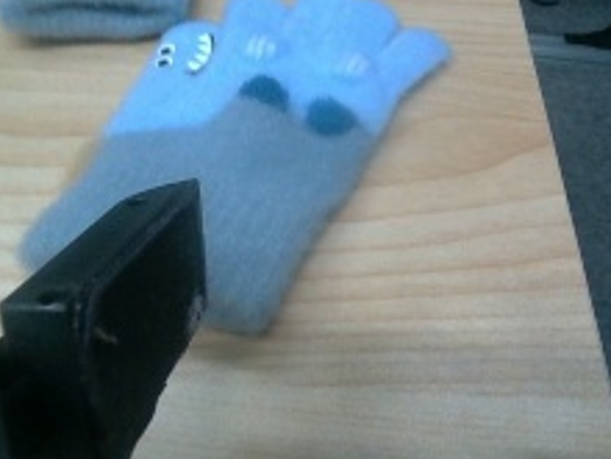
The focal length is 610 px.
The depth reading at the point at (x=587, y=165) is 98.2cm.
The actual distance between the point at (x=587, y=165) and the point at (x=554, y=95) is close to 18.7cm.
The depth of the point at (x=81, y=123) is 17.9cm.
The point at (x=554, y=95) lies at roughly 109.8cm from the camera.
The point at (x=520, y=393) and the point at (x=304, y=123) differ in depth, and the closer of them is the point at (x=520, y=393).
